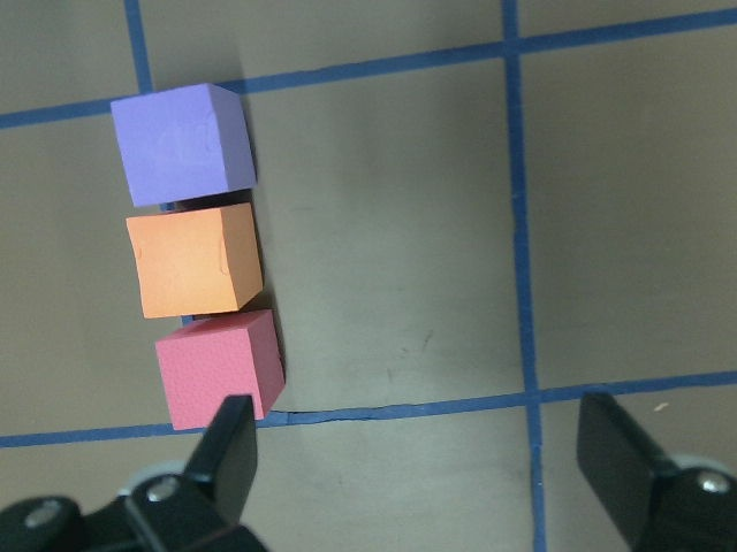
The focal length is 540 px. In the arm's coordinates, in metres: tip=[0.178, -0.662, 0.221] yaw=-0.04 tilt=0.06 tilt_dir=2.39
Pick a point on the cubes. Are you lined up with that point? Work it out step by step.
Cubes: at (194, 259)
Where the gripper would land: (416, 278)
Gap right in the image ≈ -0.132 m
Gap up in the image ≈ 0.022 m
Image right, in the arm's axes = (cos(yaw), sin(yaw)) = (cos(-0.04), sin(-0.04)) = (0.999, -0.040)
Image up, in the arm's axes = (-sin(yaw), cos(yaw)) = (0.040, 0.999)
Move = gap right × image right + gap up × image up = -0.132 × (0.999, -0.040) + 0.022 × (0.040, 0.999) = (-0.131, 0.027) m
Target = tip + move = (0.178, -0.662) + (-0.131, 0.027) = (0.047, -0.635) m
Length of the move = √((-0.131)² + 0.027²) = 0.134 m
Lined up (within 0.02 m)? 0.134 ≥ 0.02, so no
